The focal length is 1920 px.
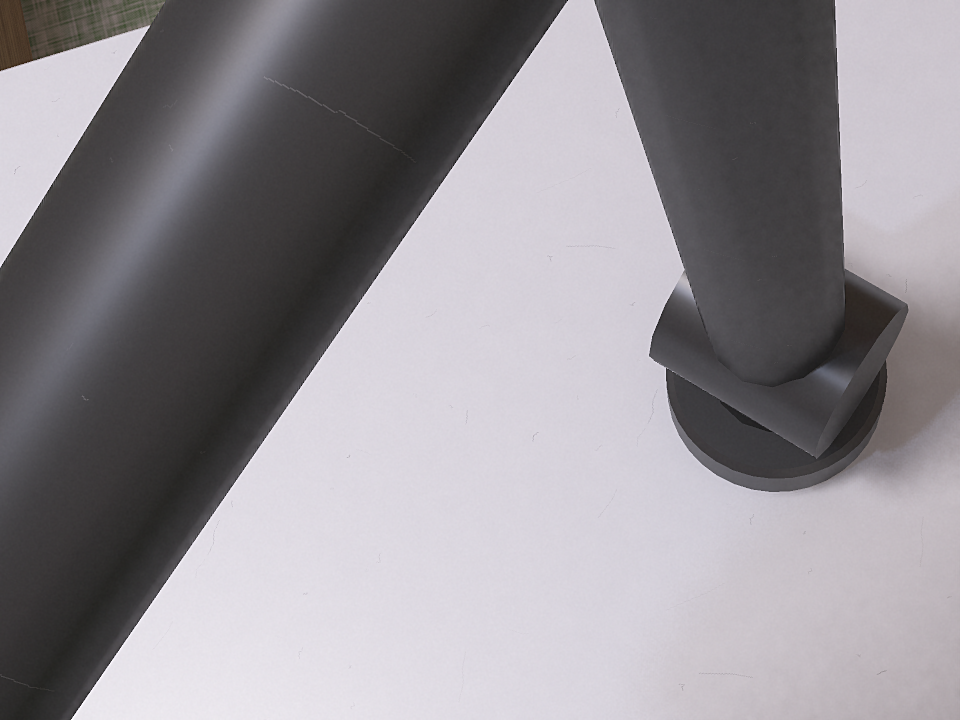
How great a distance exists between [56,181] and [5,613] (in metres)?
0.090

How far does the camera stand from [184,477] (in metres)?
0.395

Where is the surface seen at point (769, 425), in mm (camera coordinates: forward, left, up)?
(923, -139, -32)

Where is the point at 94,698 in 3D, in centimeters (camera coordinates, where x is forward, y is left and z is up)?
(102.1, 20.5, -18.0)

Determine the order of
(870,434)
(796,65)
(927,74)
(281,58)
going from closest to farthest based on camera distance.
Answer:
(281,58) < (796,65) < (870,434) < (927,74)

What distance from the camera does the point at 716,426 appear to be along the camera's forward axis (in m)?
0.990

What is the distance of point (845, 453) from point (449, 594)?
0.220 metres

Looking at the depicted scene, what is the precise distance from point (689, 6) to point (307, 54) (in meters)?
0.143

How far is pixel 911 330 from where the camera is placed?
3.377 feet

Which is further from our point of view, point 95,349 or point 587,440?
point 587,440

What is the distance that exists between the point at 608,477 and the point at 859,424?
5.36 inches

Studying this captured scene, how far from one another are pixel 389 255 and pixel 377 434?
65.2cm

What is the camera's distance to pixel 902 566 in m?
0.990

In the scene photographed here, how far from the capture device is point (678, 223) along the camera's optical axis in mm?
689

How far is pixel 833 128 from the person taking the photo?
0.620 meters

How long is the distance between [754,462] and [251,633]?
0.281 metres

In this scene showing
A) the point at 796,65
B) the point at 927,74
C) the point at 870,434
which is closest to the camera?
the point at 796,65

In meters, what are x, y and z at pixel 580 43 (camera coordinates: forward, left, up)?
(1.109, -0.058, 0.183)

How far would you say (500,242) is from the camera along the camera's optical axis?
1.076m

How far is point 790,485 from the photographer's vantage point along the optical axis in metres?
0.994

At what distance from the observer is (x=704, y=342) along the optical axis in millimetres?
913

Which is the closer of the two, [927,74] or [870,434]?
[870,434]

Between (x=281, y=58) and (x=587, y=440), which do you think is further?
(x=587, y=440)
